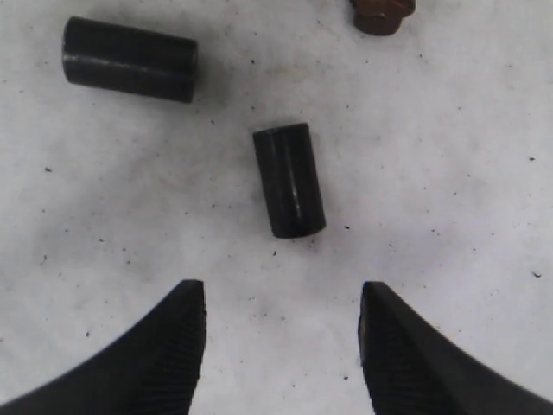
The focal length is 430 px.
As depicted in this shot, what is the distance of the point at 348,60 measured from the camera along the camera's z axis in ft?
0.461

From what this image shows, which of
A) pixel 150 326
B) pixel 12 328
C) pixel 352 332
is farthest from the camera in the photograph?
pixel 352 332

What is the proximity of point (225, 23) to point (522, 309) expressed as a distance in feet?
0.498

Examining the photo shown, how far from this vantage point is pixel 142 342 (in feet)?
0.269

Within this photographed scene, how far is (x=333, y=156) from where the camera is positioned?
0.474 ft

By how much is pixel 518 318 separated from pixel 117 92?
167 mm

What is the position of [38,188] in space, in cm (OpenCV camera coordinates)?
(-7.2, 0.0, 12.9)

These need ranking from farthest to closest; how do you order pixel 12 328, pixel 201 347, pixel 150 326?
pixel 12 328 → pixel 201 347 → pixel 150 326

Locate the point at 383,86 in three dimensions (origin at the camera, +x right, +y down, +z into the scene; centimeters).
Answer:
(3.6, -3.4, 14.4)

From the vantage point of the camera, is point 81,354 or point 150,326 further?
point 81,354

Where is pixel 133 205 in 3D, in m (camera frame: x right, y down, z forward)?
(-0.045, 0.005, 0.135)

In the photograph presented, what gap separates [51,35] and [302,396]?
0.471 feet

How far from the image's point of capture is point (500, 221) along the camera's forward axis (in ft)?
0.524

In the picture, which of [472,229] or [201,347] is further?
[472,229]

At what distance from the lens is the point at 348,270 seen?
151 mm

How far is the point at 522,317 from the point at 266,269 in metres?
0.104

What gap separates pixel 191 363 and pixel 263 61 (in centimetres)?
9.0

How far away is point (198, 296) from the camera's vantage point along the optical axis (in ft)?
0.345

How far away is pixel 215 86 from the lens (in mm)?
134

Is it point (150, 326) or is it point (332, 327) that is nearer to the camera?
point (150, 326)

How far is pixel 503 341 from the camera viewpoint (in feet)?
0.550

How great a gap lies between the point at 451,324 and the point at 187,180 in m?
0.112

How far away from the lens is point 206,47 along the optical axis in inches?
5.19
